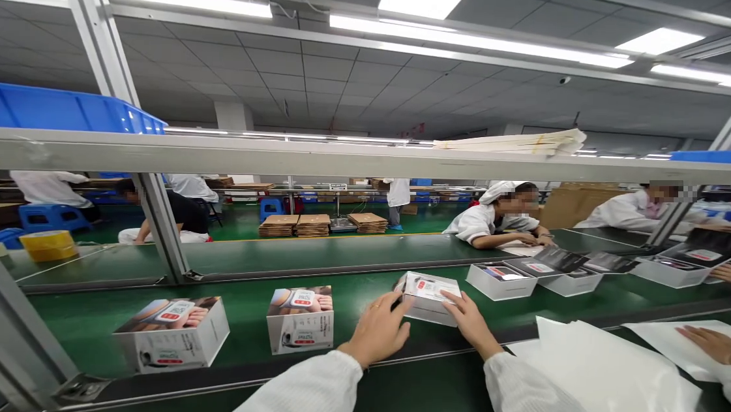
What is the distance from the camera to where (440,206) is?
7734 mm

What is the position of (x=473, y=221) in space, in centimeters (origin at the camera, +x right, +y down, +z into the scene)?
(56.6, 11.0, 110.3)

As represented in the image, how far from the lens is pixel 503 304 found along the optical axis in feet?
2.09

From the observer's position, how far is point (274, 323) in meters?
0.35

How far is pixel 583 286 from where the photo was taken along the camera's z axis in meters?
0.67

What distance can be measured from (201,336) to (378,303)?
1.061ft

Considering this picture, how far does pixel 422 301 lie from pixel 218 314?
17.94 inches

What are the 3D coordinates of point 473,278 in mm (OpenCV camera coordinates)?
(353, 317, 676)

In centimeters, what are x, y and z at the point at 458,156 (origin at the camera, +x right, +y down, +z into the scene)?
(15.0, -10.7, 35.1)

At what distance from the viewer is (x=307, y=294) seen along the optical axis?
1.354 feet

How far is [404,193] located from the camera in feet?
10.79

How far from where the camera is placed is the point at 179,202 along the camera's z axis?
167.0 cm

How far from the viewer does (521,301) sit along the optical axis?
2.113ft

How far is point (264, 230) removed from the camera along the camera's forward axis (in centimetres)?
286.0
